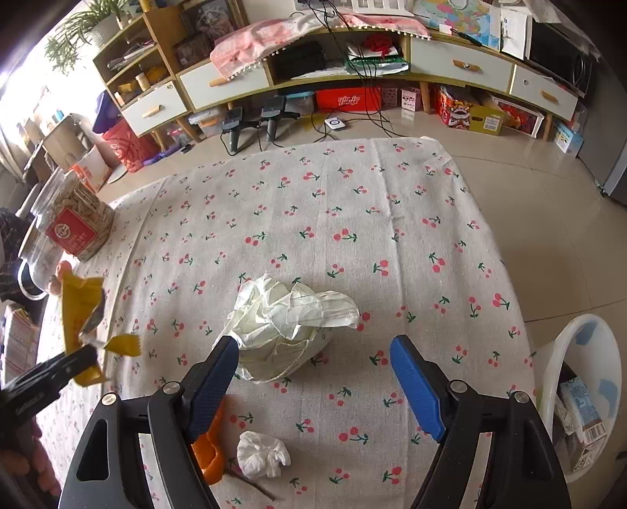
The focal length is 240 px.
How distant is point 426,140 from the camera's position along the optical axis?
250 millimetres

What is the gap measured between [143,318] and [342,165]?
26.3cm

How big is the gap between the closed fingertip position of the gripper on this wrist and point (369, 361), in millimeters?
46

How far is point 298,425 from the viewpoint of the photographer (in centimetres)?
14.0

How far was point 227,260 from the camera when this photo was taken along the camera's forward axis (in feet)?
0.683

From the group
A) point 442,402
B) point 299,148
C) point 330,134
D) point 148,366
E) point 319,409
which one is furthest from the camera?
point 330,134

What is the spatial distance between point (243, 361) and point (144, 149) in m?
1.479

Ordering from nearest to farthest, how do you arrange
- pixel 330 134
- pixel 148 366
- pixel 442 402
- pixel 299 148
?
pixel 442 402
pixel 148 366
pixel 299 148
pixel 330 134

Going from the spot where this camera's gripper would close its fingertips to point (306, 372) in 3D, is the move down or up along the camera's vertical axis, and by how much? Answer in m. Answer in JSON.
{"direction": "down", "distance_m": 0.029}

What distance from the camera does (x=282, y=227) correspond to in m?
0.210

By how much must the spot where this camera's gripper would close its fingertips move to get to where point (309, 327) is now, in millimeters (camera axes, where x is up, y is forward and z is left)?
(7, 5, 4)

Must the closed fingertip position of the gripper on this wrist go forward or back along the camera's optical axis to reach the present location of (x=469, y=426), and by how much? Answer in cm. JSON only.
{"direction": "back", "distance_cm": 7.9}

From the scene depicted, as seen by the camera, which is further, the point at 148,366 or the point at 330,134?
the point at 330,134

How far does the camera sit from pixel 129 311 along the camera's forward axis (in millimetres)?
206

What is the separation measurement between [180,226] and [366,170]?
8.49 inches

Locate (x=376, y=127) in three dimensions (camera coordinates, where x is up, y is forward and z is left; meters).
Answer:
(0.574, 0.786, -0.236)

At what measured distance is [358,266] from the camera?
7.21 inches

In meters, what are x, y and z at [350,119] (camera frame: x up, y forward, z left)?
(0.644, 0.835, -0.146)

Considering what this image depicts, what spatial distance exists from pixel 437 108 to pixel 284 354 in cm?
116.2

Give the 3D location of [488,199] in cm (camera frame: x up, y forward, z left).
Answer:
(23.2, 56.8, -52.3)

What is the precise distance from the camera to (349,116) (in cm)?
84.7

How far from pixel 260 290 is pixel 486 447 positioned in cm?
19.8

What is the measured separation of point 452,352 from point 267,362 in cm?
12.5

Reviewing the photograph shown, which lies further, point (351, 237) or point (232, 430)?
point (351, 237)

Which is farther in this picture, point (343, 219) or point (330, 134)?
point (330, 134)

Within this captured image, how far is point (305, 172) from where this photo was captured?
0.241 metres

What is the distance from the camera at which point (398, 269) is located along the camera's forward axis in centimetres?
17.5
